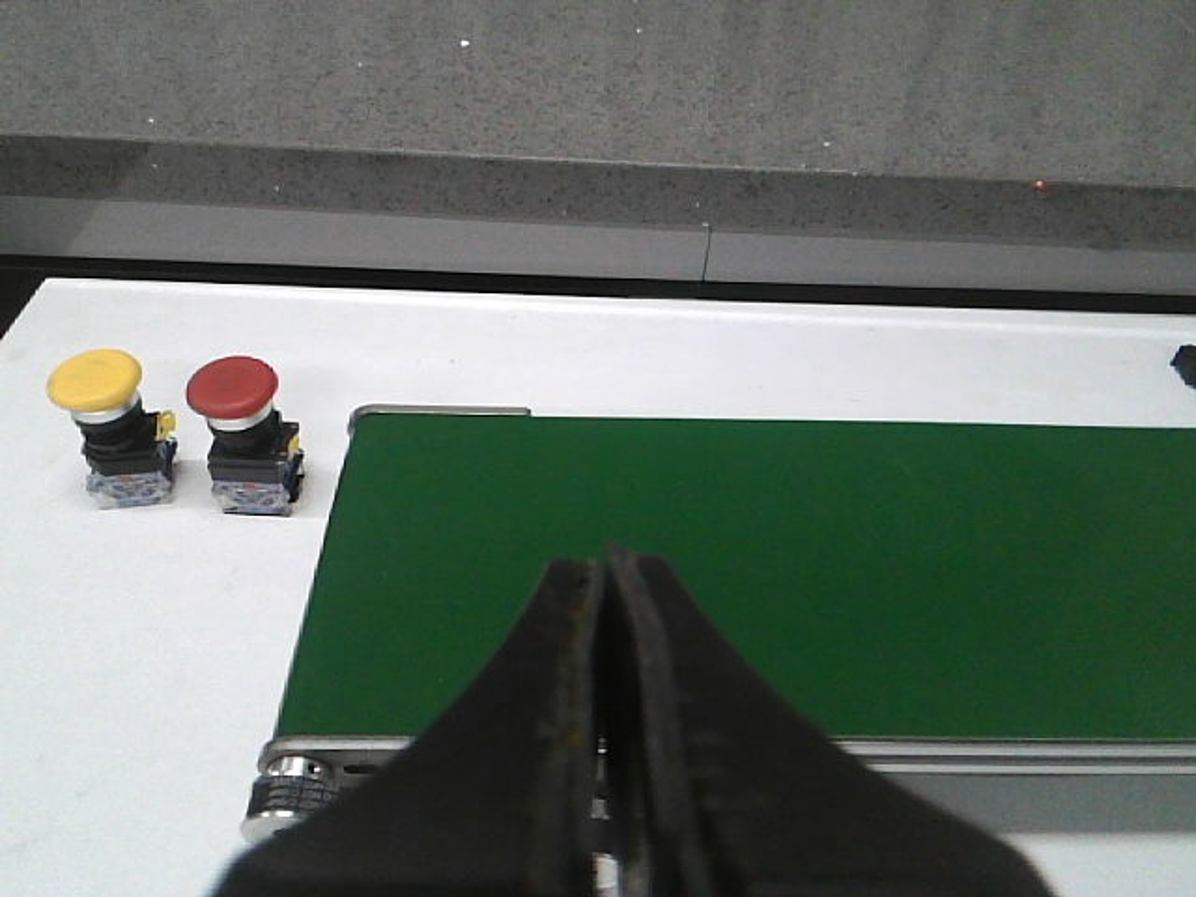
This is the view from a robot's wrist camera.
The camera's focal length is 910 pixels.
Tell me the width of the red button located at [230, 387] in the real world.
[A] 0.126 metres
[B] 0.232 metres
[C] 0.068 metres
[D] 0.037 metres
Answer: [D] 0.037 metres
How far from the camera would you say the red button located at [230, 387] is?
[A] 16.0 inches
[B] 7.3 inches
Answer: [A] 16.0 inches
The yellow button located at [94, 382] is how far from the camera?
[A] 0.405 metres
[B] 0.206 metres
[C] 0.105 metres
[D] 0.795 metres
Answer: [A] 0.405 metres
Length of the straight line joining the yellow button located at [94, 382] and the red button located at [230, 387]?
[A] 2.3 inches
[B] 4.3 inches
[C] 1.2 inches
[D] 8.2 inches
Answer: [A] 2.3 inches
